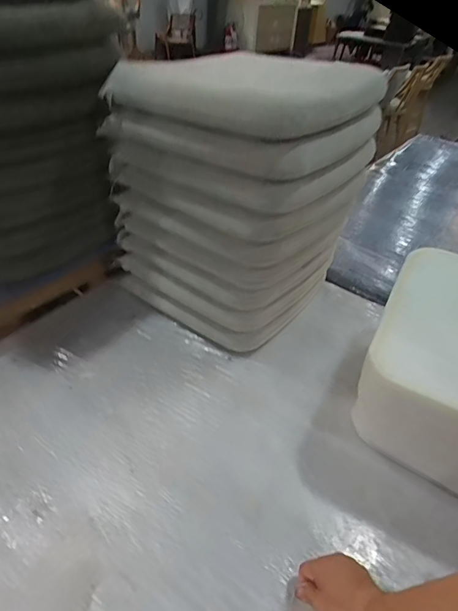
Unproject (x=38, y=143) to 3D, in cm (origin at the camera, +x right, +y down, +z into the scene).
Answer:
(-36.7, -31.3, 78.9)

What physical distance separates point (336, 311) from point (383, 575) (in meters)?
0.619

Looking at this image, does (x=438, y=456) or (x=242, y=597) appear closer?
(x=242, y=597)

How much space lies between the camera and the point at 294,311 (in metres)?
1.007

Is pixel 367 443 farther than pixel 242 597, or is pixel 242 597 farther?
pixel 367 443

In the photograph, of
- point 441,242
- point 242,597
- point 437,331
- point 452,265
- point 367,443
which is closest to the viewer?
point 242,597

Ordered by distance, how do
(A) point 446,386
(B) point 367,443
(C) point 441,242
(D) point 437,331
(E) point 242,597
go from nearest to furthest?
1. (E) point 242,597
2. (B) point 367,443
3. (D) point 437,331
4. (A) point 446,386
5. (C) point 441,242

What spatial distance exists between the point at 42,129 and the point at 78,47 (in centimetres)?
16.2

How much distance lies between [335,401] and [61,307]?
0.669 meters

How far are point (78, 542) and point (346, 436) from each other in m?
0.509

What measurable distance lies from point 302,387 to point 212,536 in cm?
36.5

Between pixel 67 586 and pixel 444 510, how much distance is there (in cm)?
61.6

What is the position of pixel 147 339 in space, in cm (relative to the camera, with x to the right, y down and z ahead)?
(-19.4, 8.1, 97.7)

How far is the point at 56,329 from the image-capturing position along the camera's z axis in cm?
97.2

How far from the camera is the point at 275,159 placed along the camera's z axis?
64.8cm

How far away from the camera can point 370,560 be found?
65.2 centimetres

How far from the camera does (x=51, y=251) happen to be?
891 mm

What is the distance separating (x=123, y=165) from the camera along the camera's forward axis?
2.811ft

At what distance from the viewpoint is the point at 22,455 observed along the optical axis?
0.738 meters

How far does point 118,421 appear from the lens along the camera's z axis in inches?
31.82

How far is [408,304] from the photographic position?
0.993 meters

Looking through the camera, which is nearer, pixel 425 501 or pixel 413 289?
pixel 425 501

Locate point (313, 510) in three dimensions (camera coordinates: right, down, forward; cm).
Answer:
(14.4, 35.0, 69.8)
